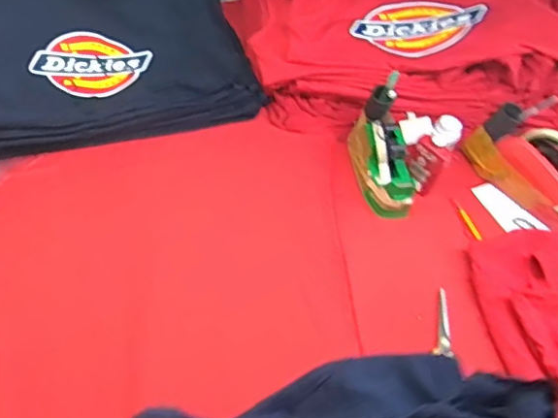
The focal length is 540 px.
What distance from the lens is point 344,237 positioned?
898mm

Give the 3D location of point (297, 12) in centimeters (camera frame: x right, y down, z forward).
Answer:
(2.9, -36.6, 99.1)

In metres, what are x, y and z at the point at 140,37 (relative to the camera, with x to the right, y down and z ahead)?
(-0.271, -0.335, 0.993)

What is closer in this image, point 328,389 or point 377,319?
point 328,389

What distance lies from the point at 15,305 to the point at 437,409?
0.56 meters

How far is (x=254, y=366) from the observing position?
0.76m

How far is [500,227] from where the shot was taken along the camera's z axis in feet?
3.14

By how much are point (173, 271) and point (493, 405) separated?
0.47 m

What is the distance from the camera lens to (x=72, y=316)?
73.1 cm

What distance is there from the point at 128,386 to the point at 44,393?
0.353ft

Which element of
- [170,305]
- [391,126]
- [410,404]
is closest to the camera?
[410,404]

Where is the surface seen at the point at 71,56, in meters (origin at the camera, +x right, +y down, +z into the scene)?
(-0.385, -0.281, 0.925)

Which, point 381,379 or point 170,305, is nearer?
point 381,379

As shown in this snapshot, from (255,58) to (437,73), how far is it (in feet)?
1.00

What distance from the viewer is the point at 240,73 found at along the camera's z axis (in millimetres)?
937

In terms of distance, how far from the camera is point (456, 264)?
89.0 centimetres

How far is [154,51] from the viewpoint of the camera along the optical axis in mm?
989

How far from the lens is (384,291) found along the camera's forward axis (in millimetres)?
862

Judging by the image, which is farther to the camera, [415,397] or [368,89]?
[368,89]

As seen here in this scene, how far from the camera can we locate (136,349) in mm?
734

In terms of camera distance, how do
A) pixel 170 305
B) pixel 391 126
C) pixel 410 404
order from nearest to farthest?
pixel 410 404
pixel 170 305
pixel 391 126

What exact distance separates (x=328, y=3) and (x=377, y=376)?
731mm

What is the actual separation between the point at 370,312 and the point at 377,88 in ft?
1.17
